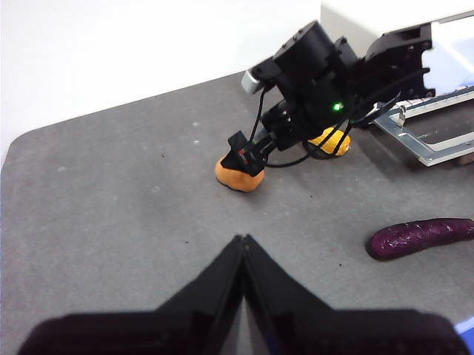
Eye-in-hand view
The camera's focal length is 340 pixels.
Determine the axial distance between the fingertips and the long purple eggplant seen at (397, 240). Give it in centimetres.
27.5

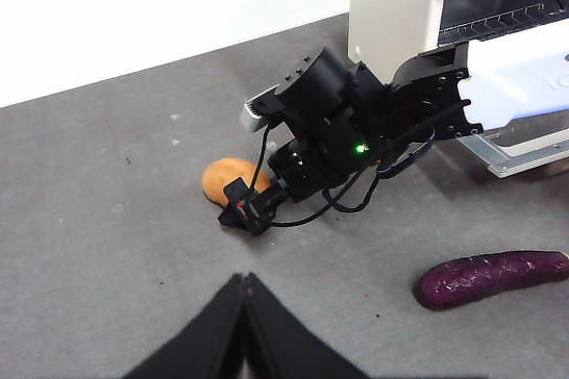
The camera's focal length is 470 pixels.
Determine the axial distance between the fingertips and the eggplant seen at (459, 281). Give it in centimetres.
27.5

